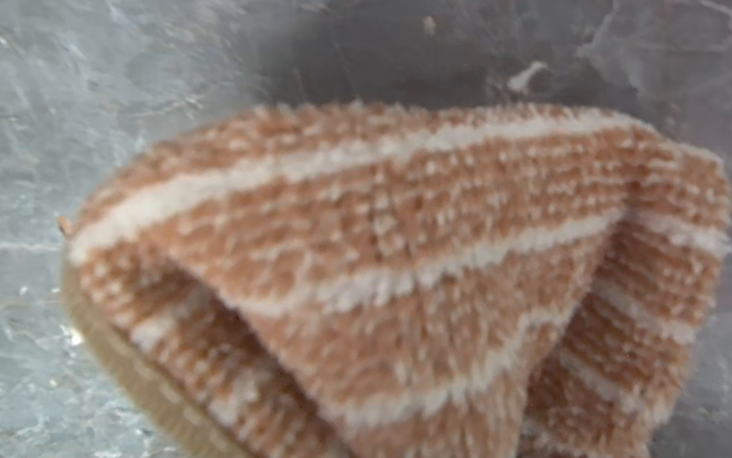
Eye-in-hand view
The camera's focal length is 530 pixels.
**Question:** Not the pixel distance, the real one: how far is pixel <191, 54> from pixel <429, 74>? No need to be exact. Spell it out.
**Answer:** Forty-six millimetres

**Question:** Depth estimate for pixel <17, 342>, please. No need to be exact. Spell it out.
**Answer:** One hundred thirty-nine millimetres

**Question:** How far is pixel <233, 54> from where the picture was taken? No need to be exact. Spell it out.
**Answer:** One hundred two millimetres

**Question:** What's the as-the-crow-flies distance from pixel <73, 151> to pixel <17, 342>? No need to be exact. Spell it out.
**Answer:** Forty-nine millimetres

